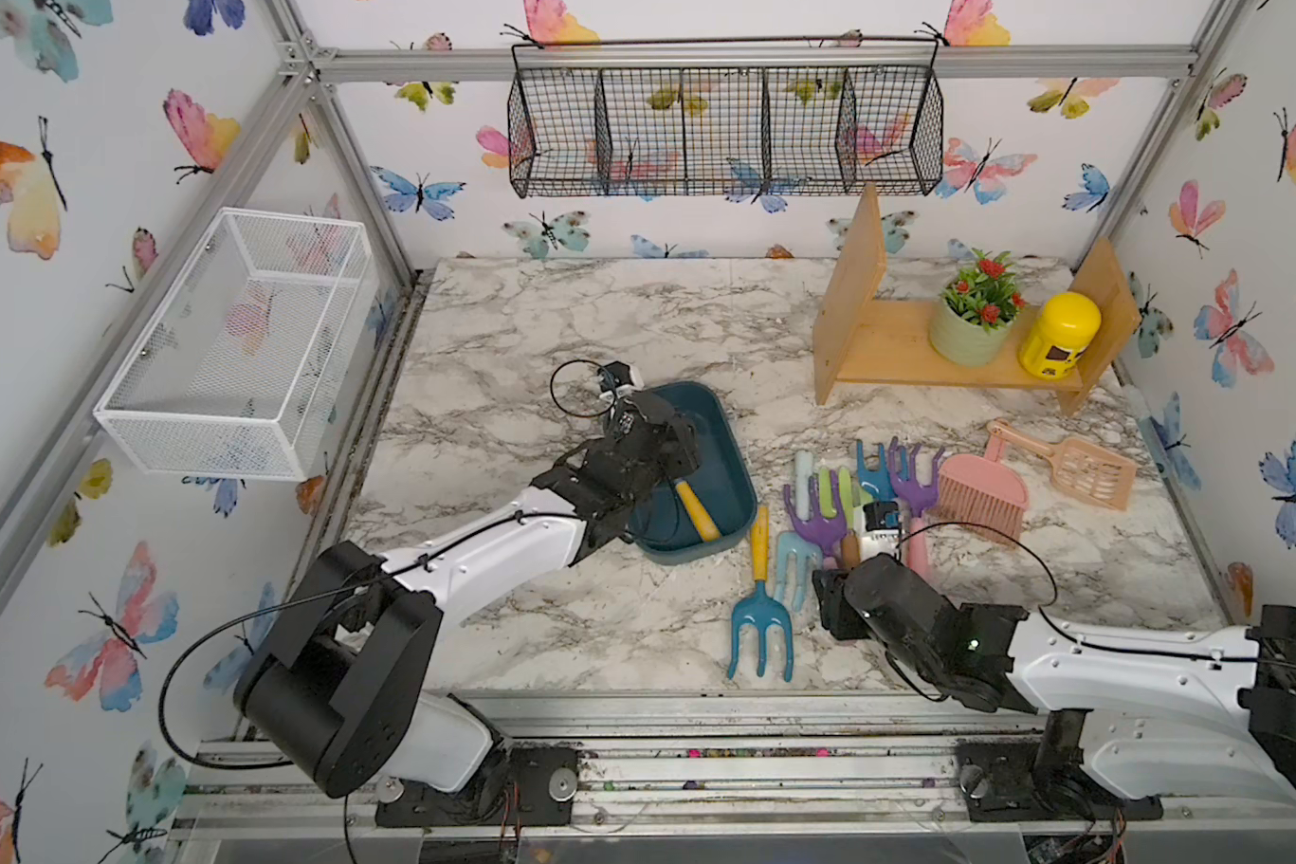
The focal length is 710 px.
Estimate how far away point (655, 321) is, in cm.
116.6
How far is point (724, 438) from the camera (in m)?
0.967
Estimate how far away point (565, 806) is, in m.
0.737
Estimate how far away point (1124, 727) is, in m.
0.609
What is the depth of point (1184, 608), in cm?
87.6
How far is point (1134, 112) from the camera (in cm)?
104.0
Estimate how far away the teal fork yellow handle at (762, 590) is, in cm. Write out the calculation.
Real size ≈ 19.9 cm
Edge pixels: (762, 505), (762, 674)
Size in the image = 674 − 505 = 169 px
Distance from the camera = focal length × real size / size in the image = 710 × 19.9 / 169 = 83.6 cm
